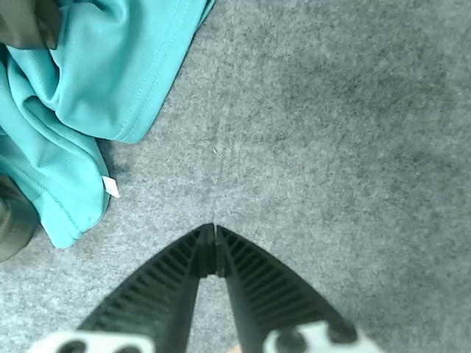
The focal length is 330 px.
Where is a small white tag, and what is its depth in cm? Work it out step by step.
Pixel: (110, 183)
Edge pixels: (107, 176), (113, 196)
Span in the image = √((113 - 107)² + (196 - 176)²) = 21 px
True span ≈ 1.4 cm
Distance from the camera = focal length · true span / span in the image = 330 · 1.4 / 21 = 22.0 cm
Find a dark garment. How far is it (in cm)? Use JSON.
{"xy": [30, 22], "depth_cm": 15.0}
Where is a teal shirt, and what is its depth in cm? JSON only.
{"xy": [101, 86], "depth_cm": 19.2}
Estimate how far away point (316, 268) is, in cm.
23.9
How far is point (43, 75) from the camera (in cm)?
17.3
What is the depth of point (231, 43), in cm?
20.4
